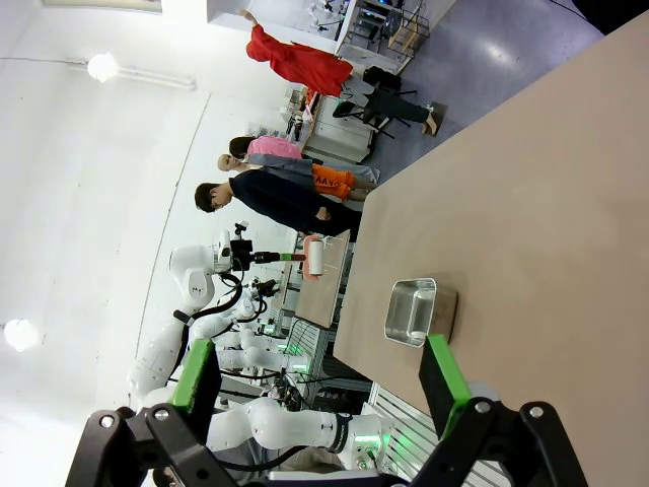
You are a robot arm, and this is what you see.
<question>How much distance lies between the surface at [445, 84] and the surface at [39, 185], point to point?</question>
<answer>About 5539 mm</answer>
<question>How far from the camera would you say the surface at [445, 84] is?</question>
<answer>About 2742 mm</answer>
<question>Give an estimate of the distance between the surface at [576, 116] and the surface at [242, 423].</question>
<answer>About 1027 mm</answer>
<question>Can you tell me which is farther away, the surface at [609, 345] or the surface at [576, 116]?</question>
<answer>The surface at [576, 116]</answer>
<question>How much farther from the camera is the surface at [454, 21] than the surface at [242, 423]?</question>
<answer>About 1844 mm</answer>
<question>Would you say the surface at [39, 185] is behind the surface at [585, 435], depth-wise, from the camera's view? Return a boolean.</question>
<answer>True</answer>
